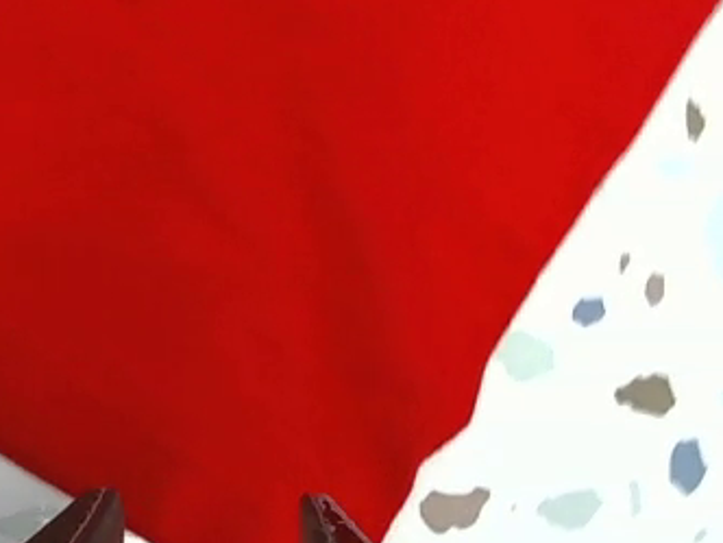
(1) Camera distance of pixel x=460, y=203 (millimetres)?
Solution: 210 mm.
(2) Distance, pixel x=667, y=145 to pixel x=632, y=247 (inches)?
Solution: 1.1 in.
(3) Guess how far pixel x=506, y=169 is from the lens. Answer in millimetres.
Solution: 214 mm.
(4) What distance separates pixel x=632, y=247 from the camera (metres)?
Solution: 0.232 m.
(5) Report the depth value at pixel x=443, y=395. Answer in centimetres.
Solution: 21.3 cm.
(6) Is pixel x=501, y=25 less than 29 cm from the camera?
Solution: Yes.
